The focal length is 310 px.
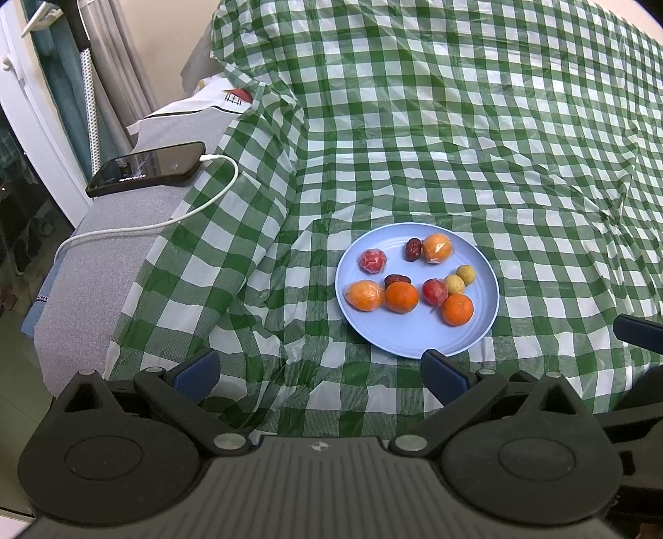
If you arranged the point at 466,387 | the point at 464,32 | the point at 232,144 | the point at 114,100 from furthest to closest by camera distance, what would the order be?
the point at 114,100, the point at 464,32, the point at 232,144, the point at 466,387

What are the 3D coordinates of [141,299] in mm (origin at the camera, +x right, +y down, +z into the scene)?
(-154, 20, 230)

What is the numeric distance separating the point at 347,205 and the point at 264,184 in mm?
132

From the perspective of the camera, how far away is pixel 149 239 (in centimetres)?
26.4

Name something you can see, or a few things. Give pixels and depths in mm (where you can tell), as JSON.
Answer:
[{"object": "white cable", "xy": [199, 208]}, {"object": "black phone", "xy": [145, 168], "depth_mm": 316}]

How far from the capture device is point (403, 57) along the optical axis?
503mm

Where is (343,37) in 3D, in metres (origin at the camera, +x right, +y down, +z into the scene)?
(0.046, -0.498, 0.502)

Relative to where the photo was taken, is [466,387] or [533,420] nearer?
[533,420]

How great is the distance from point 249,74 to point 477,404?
2.294 feet

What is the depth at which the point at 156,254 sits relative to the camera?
0.853 feet

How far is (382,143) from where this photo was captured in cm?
58.6

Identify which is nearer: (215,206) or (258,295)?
(215,206)

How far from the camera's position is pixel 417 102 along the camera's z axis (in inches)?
21.73

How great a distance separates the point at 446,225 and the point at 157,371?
1.385 feet

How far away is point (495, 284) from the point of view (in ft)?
1.084

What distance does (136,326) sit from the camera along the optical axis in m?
0.214

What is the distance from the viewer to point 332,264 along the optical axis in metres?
0.405

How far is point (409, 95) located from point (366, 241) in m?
0.386
